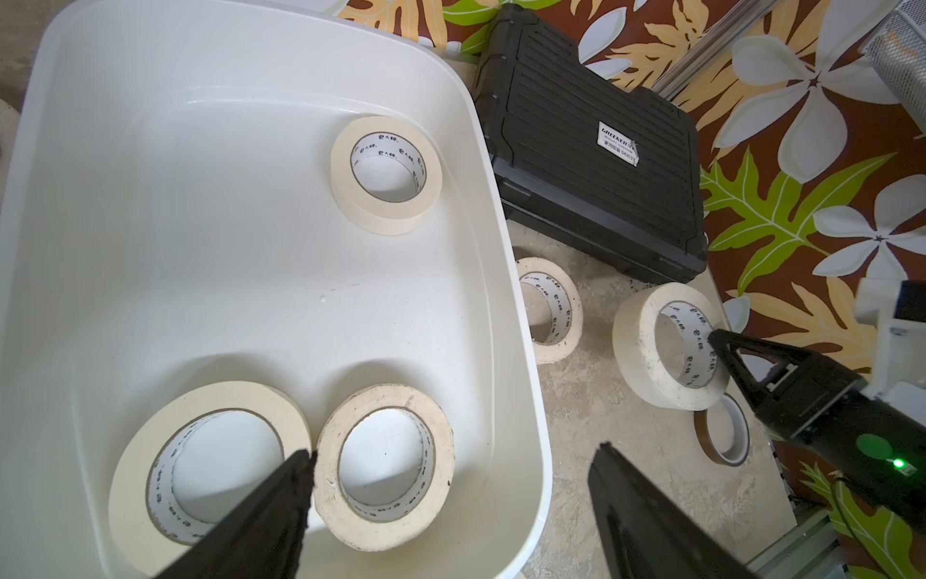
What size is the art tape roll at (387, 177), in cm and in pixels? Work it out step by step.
Physical span ≈ 12.3 cm
Opposite edges: (386, 117), (386, 234)
Span in pixels = 234 − 117 = 117 px
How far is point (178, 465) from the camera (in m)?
0.247
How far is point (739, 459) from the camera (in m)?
0.448
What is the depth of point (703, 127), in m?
0.630
